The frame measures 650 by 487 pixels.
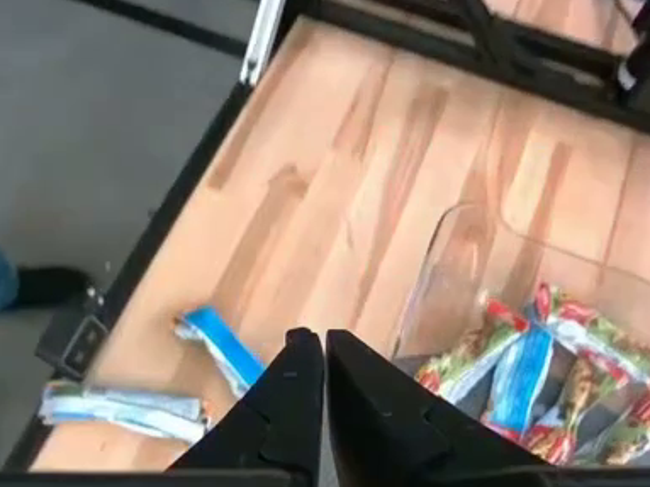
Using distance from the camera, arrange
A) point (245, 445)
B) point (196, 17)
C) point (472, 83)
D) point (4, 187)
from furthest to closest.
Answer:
point (196, 17) → point (4, 187) → point (472, 83) → point (245, 445)

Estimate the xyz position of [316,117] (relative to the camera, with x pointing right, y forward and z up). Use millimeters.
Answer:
(-10, 566, 127)

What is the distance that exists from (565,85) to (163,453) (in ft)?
1.71

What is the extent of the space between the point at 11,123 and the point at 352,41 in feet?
4.17

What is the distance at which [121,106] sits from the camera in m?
1.54

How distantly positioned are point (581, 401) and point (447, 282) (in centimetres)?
14.0

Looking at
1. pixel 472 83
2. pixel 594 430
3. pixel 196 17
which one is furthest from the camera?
pixel 196 17

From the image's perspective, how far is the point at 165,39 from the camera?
166.0 centimetres

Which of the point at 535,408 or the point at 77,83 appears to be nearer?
the point at 535,408

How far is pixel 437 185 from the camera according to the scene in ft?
1.78

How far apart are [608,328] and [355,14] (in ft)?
1.32

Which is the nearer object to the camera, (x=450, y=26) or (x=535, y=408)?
(x=535, y=408)

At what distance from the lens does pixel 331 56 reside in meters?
0.60

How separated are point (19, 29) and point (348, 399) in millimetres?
1939

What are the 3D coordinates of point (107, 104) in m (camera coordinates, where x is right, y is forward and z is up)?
(-0.622, 1.543, 0.397)

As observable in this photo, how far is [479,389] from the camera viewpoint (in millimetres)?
451

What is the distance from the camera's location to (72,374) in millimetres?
405

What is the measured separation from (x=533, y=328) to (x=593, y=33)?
1.210ft

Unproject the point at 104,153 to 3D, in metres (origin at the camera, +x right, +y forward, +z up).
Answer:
(-0.604, 1.472, 0.245)

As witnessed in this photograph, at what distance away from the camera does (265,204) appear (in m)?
0.52

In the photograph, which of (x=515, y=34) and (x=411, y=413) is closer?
(x=411, y=413)

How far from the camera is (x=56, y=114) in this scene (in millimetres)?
1514

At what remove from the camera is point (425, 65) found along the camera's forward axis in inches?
23.91
